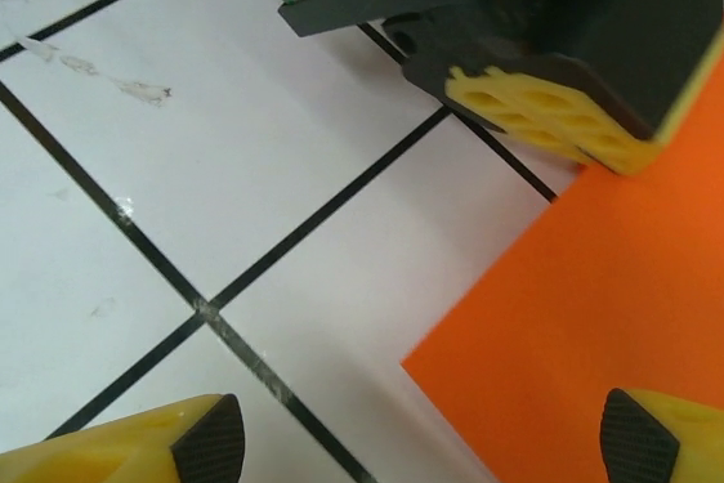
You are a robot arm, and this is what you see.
Q: to reach the paper at x=670, y=304 do the jaws go right?
A: Yes
Q: Along the line the hand is pointing, how far ahead of the fingertips does the paper at x=670, y=304 lie? I need it in meters. Roughly is fine.
A: 0.06 m
